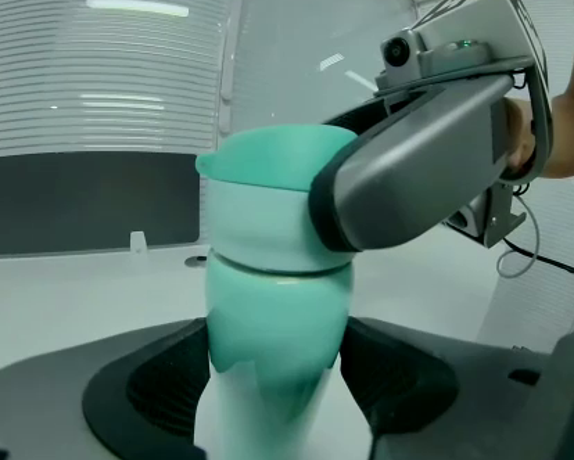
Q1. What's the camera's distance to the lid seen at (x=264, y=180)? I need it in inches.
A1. 2.3 inches

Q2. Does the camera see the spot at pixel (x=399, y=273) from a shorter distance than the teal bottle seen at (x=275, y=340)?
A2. Nope

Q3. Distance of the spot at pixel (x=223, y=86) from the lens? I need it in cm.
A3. 50.7 centimeters

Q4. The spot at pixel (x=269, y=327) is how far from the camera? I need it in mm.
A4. 63 millimeters

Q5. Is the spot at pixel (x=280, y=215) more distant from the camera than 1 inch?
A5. Yep

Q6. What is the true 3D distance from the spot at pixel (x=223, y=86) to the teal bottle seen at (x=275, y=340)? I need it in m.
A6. 0.652 meters

